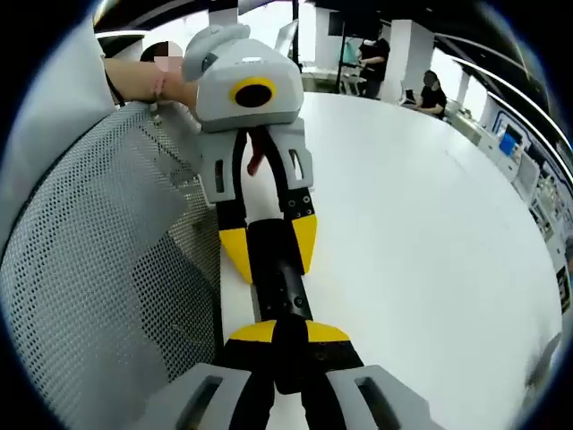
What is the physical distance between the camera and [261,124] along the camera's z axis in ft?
0.424

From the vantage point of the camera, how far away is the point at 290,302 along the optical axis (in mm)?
131

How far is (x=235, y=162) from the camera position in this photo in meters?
0.141

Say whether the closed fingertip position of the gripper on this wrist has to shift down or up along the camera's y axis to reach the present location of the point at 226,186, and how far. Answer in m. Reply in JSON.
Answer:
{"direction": "up", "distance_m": 0.087}

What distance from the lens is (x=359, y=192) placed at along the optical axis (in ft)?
0.762

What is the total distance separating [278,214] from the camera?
20.5 cm

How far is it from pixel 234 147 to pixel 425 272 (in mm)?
222

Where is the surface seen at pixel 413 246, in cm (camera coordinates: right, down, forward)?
(14.2, 2.1, 18.1)

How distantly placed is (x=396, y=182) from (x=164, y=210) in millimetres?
323

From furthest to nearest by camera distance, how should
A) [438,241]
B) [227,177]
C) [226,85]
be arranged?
[438,241], [227,177], [226,85]

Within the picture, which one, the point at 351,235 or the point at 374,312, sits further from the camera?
the point at 351,235

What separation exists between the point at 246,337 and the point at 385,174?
289mm

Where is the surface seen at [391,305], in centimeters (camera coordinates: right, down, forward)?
(9.4, 7.0, 14.3)

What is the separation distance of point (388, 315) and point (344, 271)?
5.9 centimetres

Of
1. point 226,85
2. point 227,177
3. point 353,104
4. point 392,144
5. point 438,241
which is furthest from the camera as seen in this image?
point 353,104

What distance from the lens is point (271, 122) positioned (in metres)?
0.127

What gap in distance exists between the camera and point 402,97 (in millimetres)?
2197

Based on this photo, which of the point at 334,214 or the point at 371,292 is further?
the point at 334,214

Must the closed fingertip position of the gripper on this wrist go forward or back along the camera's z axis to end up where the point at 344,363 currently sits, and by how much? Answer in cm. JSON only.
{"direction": "back", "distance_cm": 6.9}

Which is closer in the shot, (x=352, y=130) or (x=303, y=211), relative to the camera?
(x=303, y=211)

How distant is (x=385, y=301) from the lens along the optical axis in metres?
0.146

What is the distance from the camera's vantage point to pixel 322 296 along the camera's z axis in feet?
0.495

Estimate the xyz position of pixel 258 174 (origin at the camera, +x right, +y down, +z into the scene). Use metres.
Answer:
(-0.041, -0.075, 0.249)

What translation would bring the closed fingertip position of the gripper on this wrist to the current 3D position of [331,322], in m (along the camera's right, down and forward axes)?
(0.024, 0.020, 0.010)

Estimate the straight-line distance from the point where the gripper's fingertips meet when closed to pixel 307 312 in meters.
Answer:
0.007

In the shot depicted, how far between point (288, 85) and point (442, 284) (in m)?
0.234

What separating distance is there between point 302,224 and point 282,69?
0.109 meters
